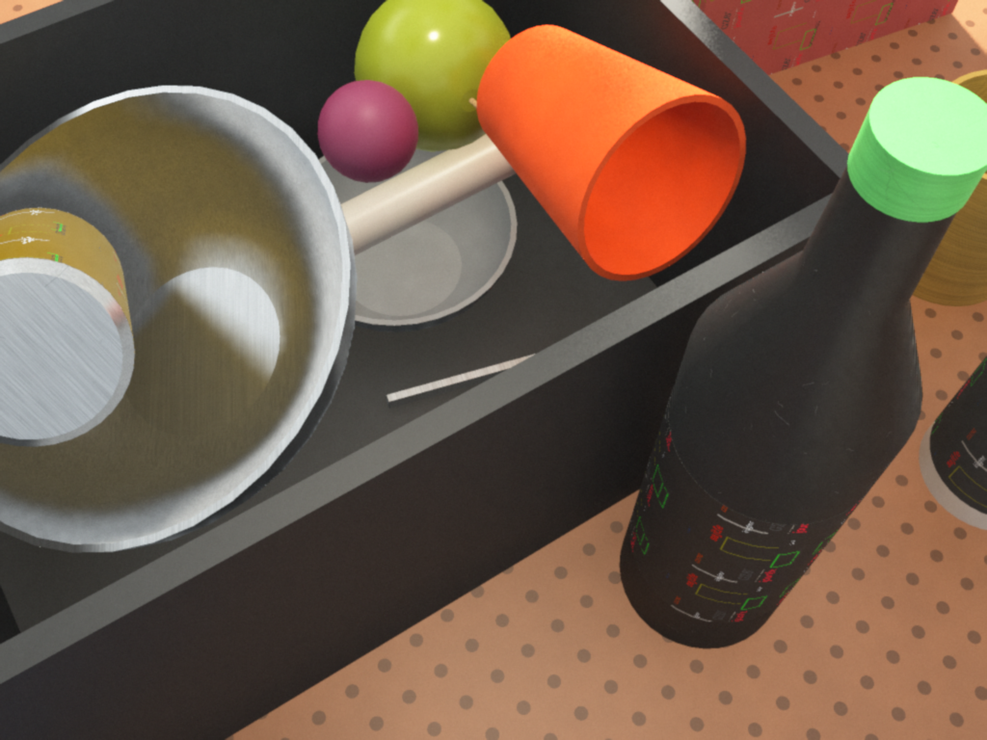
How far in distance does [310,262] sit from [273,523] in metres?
0.154

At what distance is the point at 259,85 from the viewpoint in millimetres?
534

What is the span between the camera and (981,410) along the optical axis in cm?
47.3

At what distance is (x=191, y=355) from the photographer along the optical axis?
1.555 ft

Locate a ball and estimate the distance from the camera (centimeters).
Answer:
[367, 131], 44.0 centimeters

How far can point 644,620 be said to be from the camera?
1.623 ft

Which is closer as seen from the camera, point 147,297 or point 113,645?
point 113,645

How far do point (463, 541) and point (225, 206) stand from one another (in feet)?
0.598

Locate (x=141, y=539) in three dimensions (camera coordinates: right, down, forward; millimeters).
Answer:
(-127, 61, 388)

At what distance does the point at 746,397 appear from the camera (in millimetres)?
324

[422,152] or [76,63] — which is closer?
[76,63]

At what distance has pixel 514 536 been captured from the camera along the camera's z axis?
1.557 ft

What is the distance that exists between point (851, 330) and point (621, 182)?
19.3cm

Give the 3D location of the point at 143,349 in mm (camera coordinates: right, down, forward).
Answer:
(-156, -9, 481)

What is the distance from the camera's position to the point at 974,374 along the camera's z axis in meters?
0.486

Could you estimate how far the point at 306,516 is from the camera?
340 millimetres

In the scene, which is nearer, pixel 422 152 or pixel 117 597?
pixel 117 597

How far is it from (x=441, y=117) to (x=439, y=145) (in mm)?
19
